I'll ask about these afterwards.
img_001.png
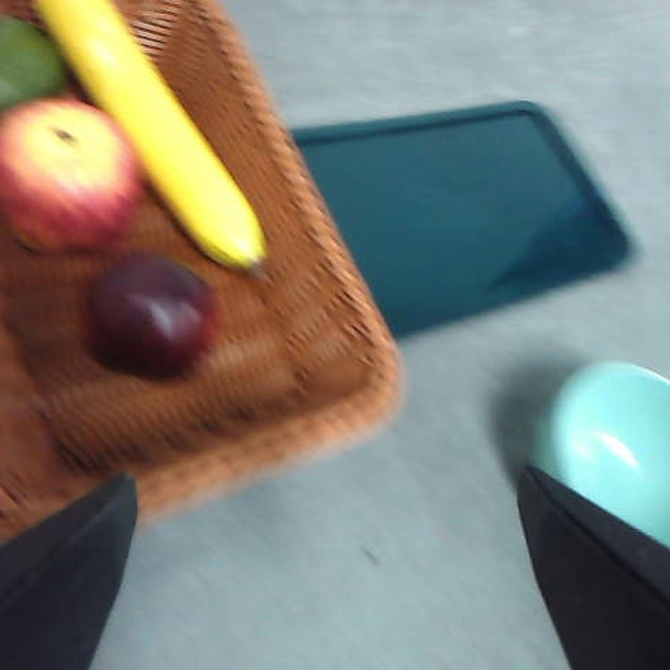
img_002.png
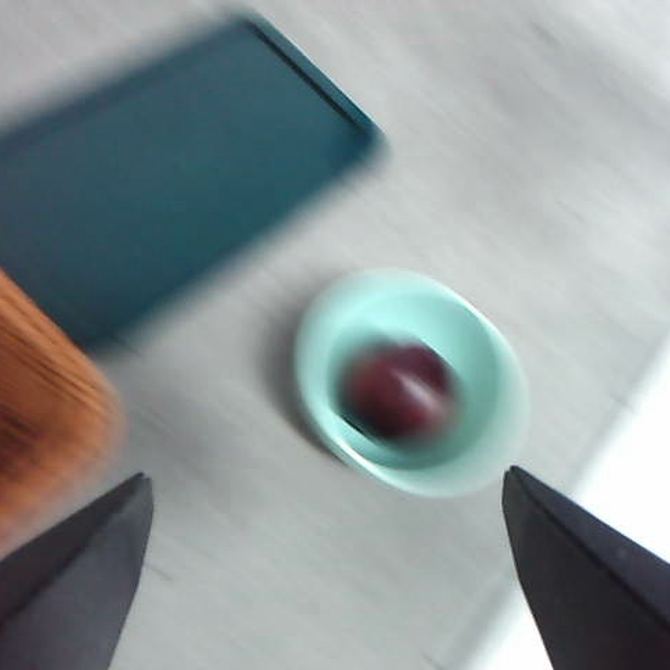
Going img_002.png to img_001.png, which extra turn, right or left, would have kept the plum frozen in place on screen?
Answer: left
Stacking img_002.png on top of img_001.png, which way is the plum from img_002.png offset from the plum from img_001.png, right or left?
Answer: right
